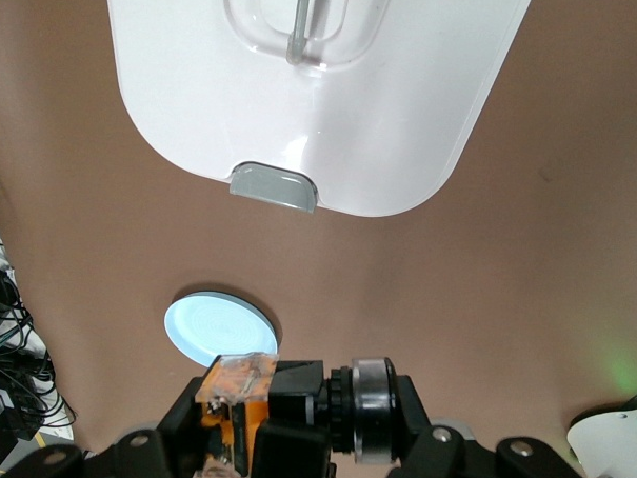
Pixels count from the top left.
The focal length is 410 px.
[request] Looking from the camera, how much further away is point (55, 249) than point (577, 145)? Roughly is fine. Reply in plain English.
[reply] The difference in camera distance, point (55, 249) minus point (577, 145), is 23cm.
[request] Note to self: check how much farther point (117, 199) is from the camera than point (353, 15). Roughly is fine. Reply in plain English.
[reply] Point (117, 199) is farther from the camera than point (353, 15) by 31cm.
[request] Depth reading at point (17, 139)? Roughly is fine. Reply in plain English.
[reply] The camera is separated from point (17, 139) by 52cm.
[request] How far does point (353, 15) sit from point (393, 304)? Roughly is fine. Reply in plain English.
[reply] The distance from point (393, 304) to point (353, 15) is 42cm.
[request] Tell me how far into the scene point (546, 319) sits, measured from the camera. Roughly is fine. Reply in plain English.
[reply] Point (546, 319) sits 54cm from the camera.
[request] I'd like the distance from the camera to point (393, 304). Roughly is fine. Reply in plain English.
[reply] Point (393, 304) is at a depth of 57cm.
